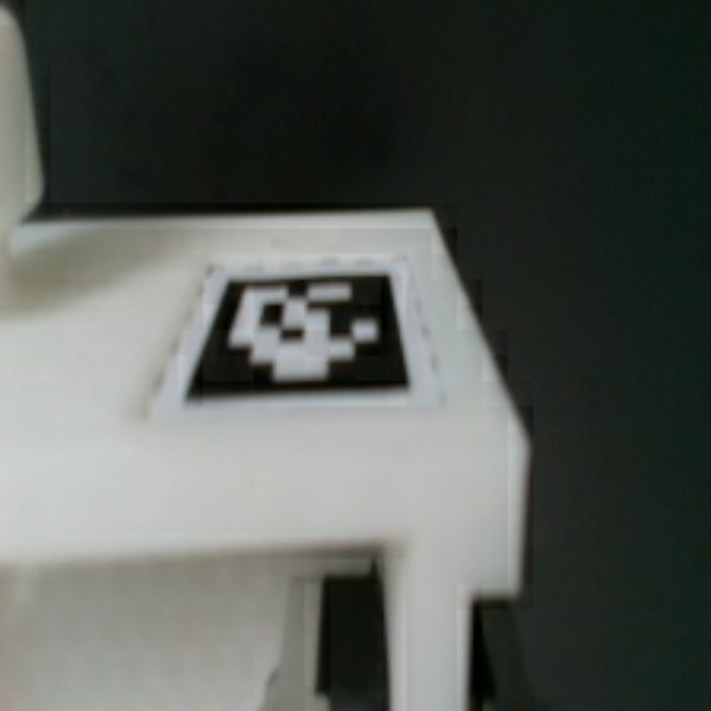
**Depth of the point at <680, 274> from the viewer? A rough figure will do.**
13cm

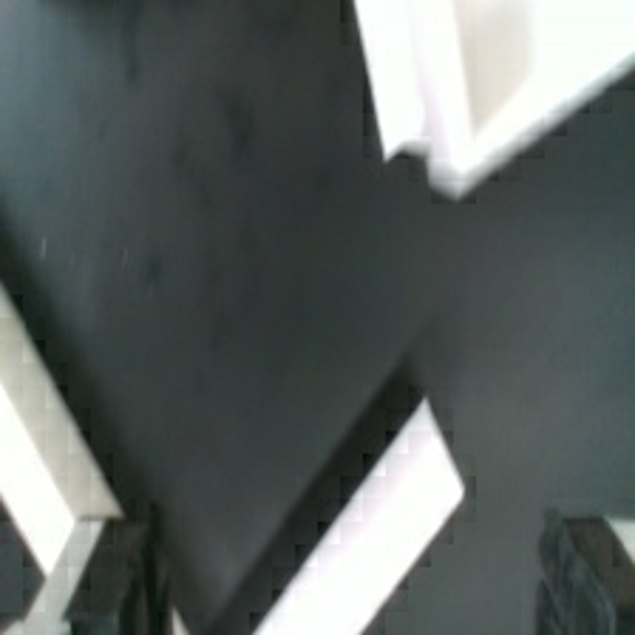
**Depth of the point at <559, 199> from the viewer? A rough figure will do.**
23cm

